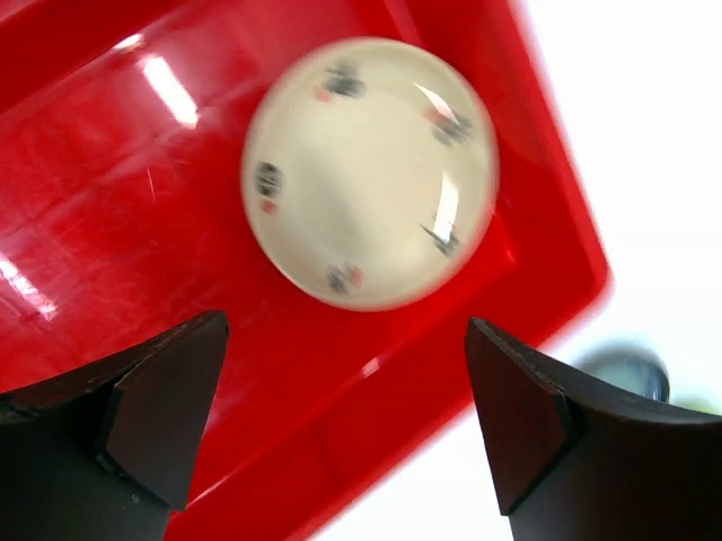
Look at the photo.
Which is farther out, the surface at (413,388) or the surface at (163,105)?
Measured from the camera, the farther of the surface at (413,388) and the surface at (163,105) is the surface at (413,388).
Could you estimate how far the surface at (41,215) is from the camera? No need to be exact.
The distance between the lens and the surface at (41,215) is 0.23 meters.
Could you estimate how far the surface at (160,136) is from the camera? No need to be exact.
From the lens, the surface at (160,136) is about 0.24 meters away.
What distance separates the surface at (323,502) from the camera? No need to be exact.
The surface at (323,502) is at a depth of 0.27 meters.
